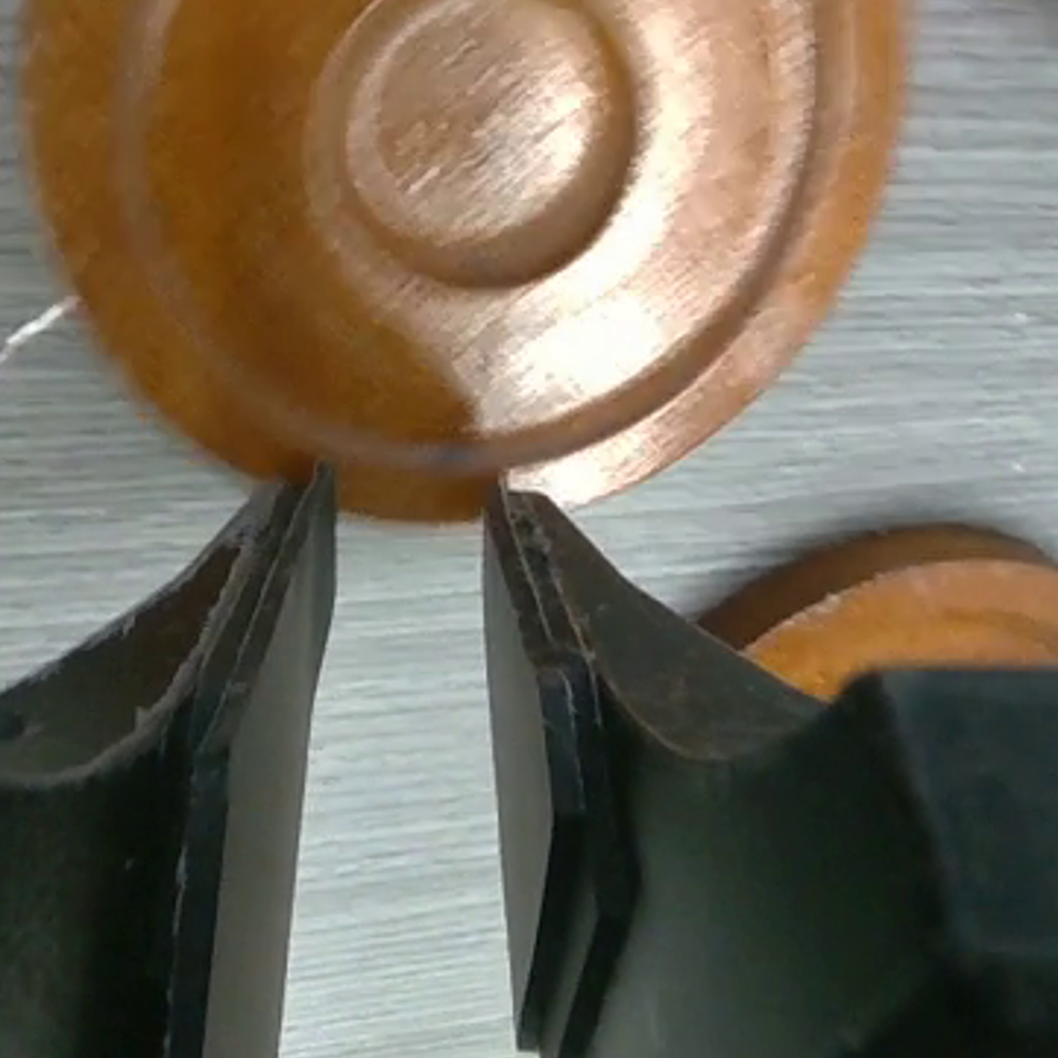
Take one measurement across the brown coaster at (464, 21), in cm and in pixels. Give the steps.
True span ≈ 10.9 cm
Opposite edges: (24, 90), (901, 90)
Apparent span = 901 − 24 = 877 px
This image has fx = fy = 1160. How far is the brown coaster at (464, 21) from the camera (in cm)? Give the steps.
Depth = focal length × true span / apparent span = 1160 × 10.9 / 877 = 14.4 cm
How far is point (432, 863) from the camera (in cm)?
19.3
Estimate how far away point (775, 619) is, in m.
0.179
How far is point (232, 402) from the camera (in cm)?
15.0
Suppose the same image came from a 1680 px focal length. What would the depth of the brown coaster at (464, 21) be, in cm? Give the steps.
Depth = focal length × true span / apparent span = 1680 × 10.9 / 877 = 20.9 cm
